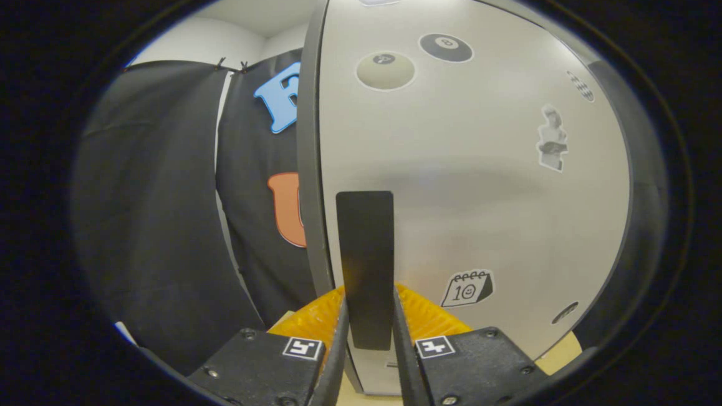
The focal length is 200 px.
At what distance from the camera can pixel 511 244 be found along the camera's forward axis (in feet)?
0.42

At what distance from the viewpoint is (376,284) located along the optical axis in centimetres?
11.9

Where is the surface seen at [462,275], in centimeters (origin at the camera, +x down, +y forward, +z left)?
(6.6, 14.0, -8.1)

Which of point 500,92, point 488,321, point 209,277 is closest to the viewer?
point 500,92

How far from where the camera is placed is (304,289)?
0.66 m

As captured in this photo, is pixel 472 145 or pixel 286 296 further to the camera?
pixel 286 296

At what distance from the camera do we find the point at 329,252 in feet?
0.53

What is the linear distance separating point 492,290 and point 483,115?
16.2 centimetres

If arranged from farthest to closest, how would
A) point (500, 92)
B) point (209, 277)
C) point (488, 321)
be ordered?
point (209, 277) > point (488, 321) > point (500, 92)

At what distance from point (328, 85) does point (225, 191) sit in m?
0.78

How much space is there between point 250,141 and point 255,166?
133 millimetres

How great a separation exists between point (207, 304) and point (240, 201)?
0.53 meters

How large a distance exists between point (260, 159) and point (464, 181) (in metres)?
0.74

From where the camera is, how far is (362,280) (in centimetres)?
12.0

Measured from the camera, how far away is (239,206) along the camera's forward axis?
694mm

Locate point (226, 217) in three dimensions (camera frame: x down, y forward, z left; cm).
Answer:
(6.2, 70.8, 55.2)

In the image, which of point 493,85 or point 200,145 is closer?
point 493,85

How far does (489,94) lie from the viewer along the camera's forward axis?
10.8cm

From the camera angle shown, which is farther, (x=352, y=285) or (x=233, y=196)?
(x=233, y=196)

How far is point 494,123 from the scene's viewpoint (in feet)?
0.37

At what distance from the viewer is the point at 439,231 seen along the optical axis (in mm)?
138

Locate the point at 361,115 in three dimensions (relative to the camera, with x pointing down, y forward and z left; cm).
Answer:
(-7.2, 13.5, 0.0)

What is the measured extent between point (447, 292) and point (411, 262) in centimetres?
4.7
